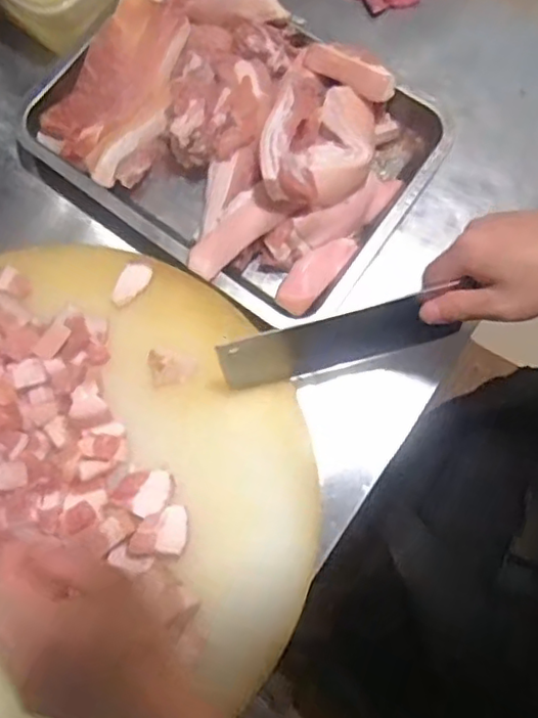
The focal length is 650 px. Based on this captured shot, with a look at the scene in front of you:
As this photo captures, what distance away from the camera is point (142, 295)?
548 millimetres

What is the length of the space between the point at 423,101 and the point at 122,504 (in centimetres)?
45.0

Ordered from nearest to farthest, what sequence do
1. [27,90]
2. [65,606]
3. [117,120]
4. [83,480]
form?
[65,606] → [83,480] → [117,120] → [27,90]

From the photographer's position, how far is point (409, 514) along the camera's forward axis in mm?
493

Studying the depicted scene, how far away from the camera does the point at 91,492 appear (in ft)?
1.71

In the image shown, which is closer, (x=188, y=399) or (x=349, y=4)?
(x=188, y=399)

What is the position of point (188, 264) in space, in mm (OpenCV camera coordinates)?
(-70, -82, 557)

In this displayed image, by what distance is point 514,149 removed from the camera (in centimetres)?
62.3

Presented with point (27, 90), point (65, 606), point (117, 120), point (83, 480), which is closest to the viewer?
point (65, 606)

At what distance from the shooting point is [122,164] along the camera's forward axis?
593mm

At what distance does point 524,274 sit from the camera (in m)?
0.43

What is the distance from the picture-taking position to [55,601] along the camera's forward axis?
1.222 feet

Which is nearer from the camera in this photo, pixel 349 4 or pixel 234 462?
pixel 234 462

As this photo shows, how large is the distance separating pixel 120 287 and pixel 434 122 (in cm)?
33.6

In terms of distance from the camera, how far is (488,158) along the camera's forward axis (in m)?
0.62

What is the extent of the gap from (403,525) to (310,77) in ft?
1.33

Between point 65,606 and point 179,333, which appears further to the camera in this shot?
point 179,333

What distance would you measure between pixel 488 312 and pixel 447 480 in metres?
0.12

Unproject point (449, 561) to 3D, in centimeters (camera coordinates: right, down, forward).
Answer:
(11.3, 12.6, 42.5)

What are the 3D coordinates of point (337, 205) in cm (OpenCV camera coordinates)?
(6.2, -14.0, 58.6)

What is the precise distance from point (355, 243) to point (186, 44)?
254mm

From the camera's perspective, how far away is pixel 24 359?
512mm

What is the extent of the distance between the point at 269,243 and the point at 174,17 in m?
0.23
